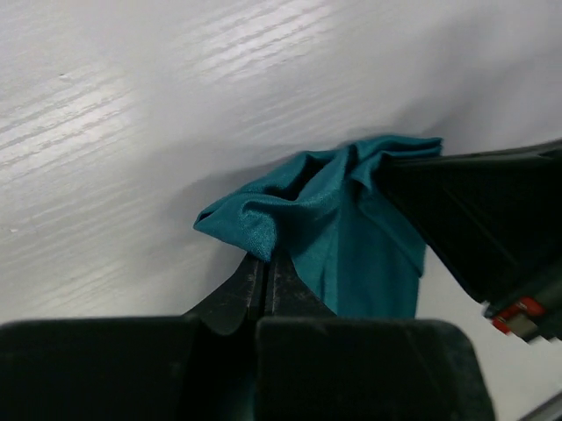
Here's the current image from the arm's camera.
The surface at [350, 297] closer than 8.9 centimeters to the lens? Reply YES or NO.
NO

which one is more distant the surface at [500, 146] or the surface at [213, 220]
the surface at [500, 146]

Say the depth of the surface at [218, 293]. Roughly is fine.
9 centimeters

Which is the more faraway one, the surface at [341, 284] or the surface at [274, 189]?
the surface at [341, 284]

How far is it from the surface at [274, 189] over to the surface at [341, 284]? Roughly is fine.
7 centimeters

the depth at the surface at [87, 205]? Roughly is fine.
15 centimeters

